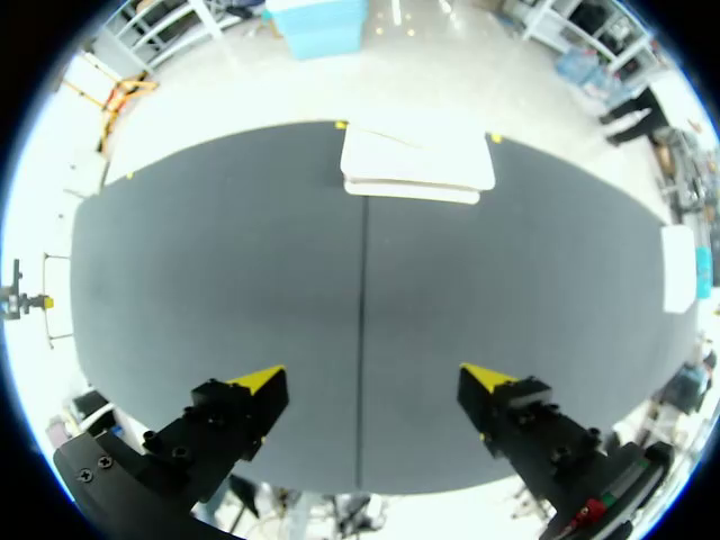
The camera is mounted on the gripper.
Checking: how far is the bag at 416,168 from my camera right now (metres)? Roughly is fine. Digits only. 0.27
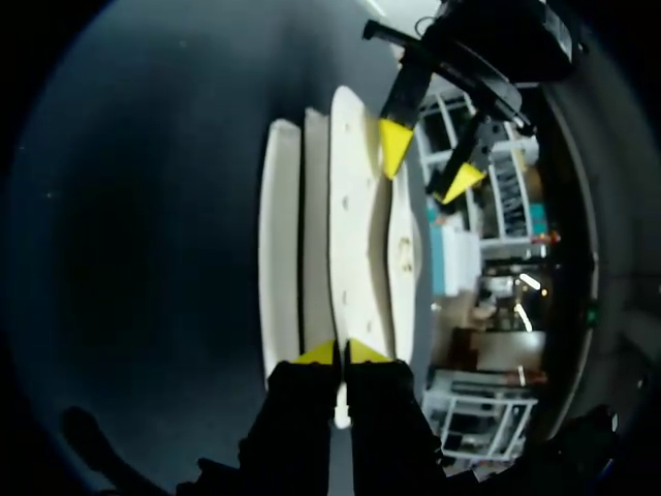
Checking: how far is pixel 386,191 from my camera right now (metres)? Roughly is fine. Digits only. 0.15
